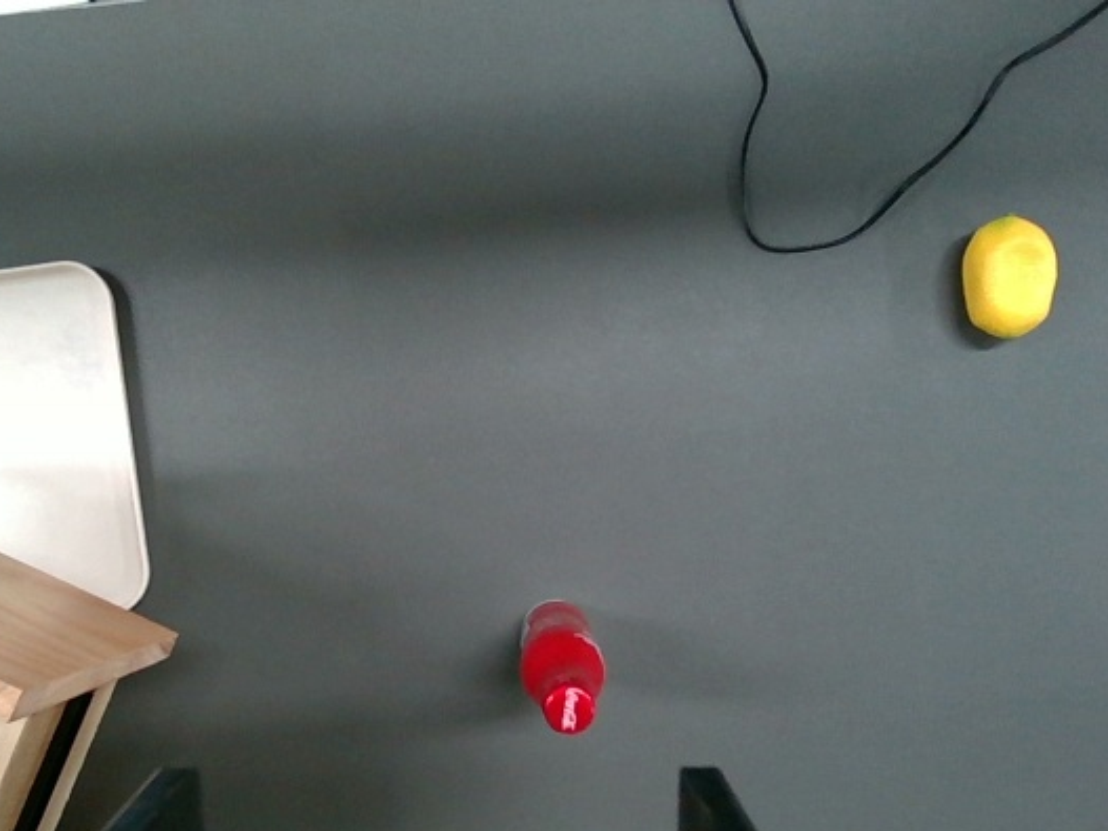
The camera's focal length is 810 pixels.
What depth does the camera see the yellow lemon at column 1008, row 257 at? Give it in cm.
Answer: 54.5
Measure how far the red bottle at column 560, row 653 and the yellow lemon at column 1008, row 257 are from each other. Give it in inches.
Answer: 16.1
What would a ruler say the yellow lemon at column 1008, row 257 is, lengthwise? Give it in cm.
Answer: 8.3
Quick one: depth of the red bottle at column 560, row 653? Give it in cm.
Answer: 47.8
